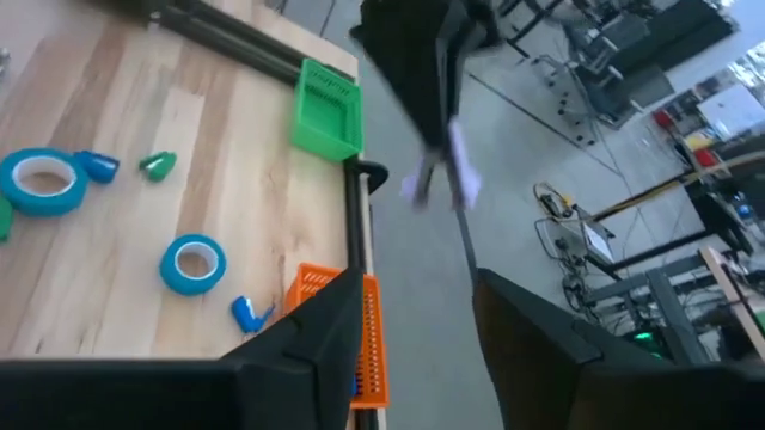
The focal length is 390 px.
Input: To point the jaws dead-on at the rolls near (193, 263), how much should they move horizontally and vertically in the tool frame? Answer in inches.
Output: left 8.6 / down 5.6
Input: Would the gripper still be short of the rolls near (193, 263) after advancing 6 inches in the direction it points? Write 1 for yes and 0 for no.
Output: 1
